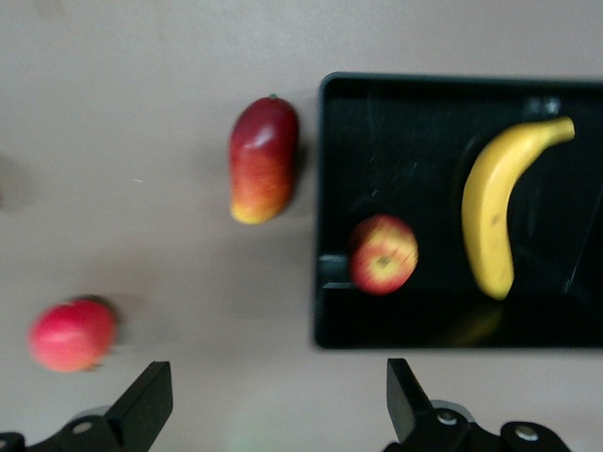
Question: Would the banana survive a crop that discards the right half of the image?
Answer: No

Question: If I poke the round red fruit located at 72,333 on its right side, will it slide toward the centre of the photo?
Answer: No

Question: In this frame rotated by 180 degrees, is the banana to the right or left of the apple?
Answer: Left

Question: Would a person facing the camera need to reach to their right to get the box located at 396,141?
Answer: No

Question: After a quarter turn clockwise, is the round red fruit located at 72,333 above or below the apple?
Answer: Above

